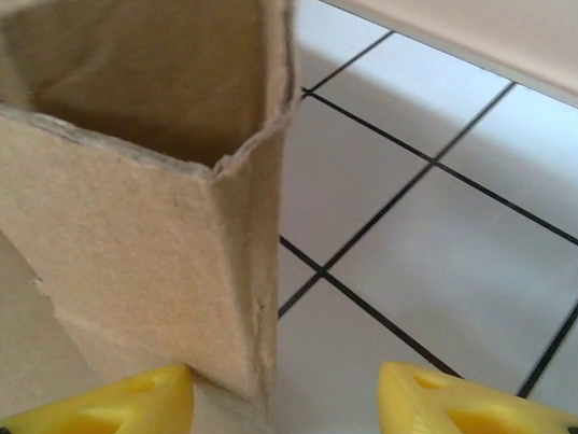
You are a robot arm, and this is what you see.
The range offset of the surface at (481, 80) beyond the surface at (462, 310) is 97 millimetres.
The range from the camera to the surface at (423, 332) is 194 millimetres.
Compared with the surface at (286, 429), the surface at (366, 185) is farther from the lens by 75 millimetres.
The depth of the surface at (475, 35) is 327 millimetres.
The z-distance from the camera to the surface at (524, 18) is 303 millimetres.
